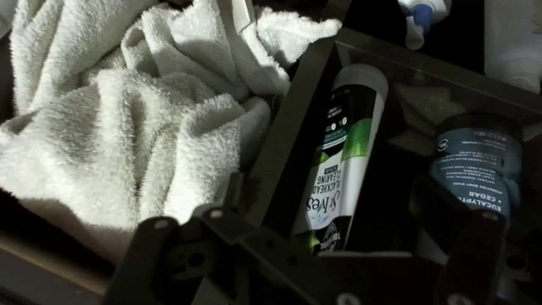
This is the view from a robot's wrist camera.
[request] Estimate the true distance between the pale container @ (512,42) and the white nozzle @ (415,33). Measure in cm. No need to be exact. Number only.
[reply] 9
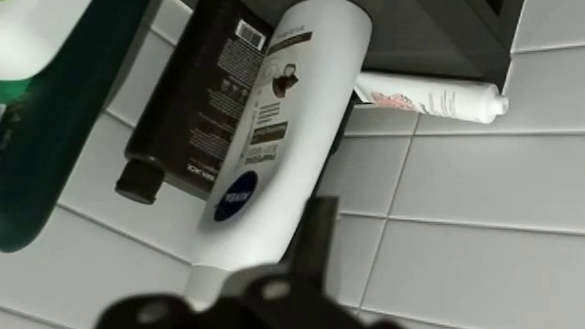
[request] Estimate the true distance between the dark brown bottle @ (200,87) and the white tube @ (446,97). Measure in cm. No need to be exact. Number only.
[reply] 18
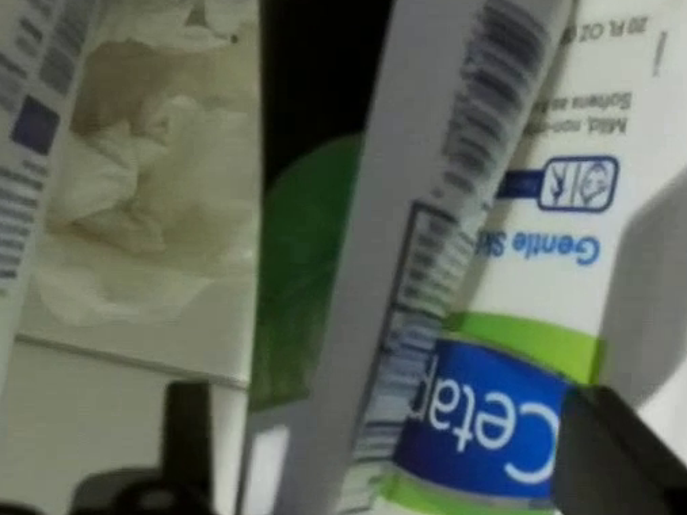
[request] Estimate the true distance between the surface at (628,457) and the black-and-green-panelled bottle @ (336,233). Measure in cm. No need to be exact. Number only.
[reply] 6
